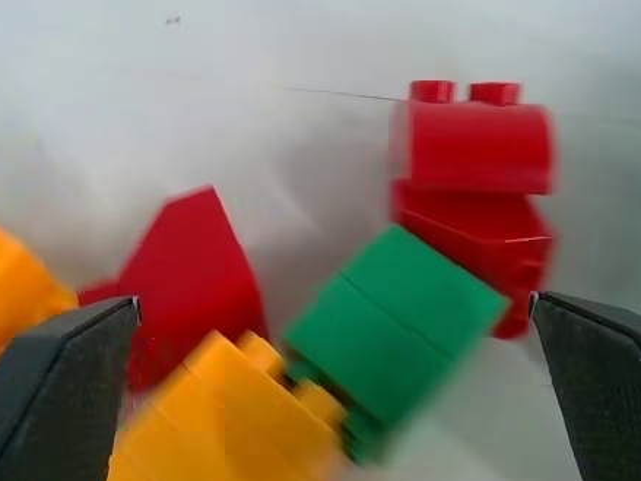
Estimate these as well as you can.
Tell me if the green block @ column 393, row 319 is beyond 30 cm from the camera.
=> no
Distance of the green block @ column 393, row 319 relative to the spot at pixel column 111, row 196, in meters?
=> approx 0.092 m
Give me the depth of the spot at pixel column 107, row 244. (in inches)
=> 6.0 in.
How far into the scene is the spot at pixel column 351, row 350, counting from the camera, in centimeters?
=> Looks like 11.1 cm.
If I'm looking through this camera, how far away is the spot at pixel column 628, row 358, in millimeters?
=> Around 74 mm.
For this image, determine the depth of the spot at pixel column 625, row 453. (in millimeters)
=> Approximately 72 mm.
